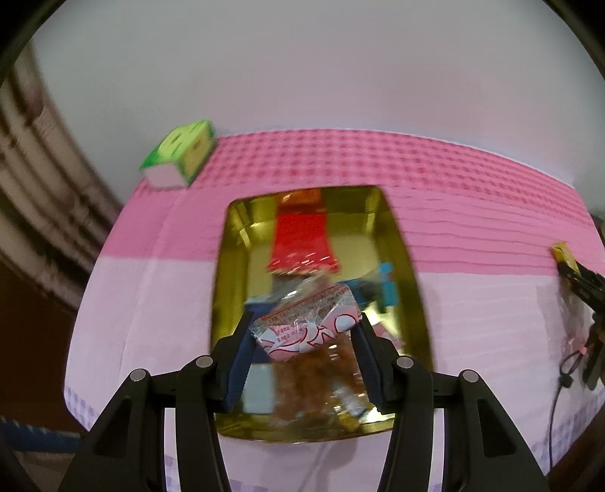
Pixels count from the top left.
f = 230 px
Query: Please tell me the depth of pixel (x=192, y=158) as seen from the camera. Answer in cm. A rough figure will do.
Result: 33 cm
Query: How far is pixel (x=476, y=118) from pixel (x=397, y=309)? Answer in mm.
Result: 417 mm
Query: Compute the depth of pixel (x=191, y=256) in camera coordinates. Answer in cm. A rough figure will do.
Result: 27 cm
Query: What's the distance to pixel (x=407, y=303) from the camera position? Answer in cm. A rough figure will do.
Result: 19 cm
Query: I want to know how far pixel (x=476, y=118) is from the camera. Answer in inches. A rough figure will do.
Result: 12 in
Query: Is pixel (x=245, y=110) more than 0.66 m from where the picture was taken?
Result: No
